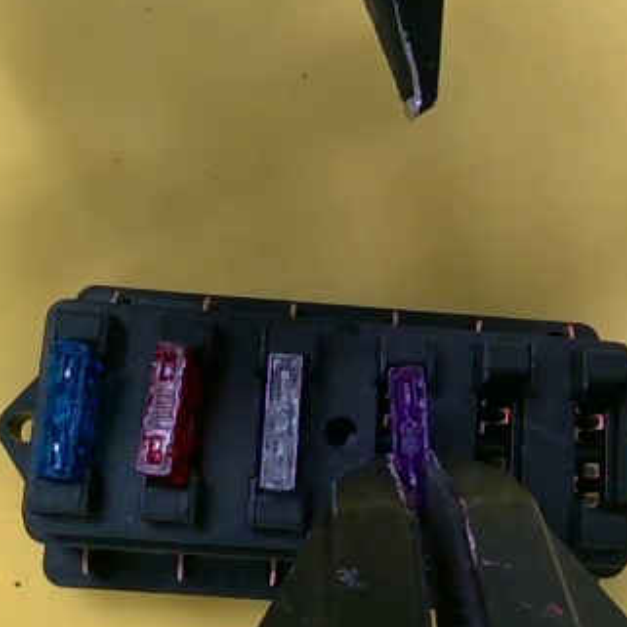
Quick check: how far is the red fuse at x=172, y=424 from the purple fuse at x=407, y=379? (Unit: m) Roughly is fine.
0.03

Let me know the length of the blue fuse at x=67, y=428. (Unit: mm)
20

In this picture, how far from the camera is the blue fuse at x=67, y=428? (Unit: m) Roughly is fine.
0.11

